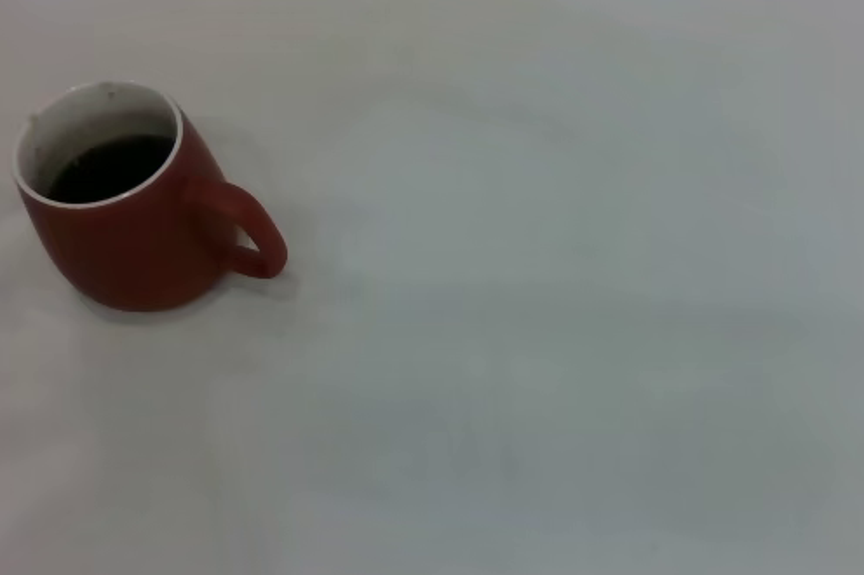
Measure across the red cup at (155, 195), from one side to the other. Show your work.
Actual size ~ 9.6 cm
Edge pixels: (63, 272), (209, 150)
Apparent size = sqrt((209 - 63)**2 + (272 - 150)**2) = 190 px
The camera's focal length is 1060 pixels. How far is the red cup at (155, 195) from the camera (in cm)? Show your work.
Distance from the camera = focal length * actual size / apparent size = 1060 * 9.6 / 190 = 53.6 cm
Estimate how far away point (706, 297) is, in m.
0.565
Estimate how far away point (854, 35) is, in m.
0.656
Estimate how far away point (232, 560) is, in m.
0.495
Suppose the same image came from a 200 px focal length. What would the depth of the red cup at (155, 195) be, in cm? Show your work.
Distance from the camera = focal length * actual size / apparent size = 200 * 9.6 / 190 = 10.1 cm
